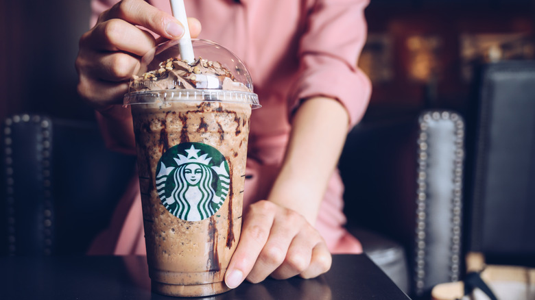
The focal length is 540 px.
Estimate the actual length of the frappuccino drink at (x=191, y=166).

0.188 metres

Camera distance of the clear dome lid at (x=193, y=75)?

0.401 metres

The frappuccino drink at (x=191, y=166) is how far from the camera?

0.388 metres

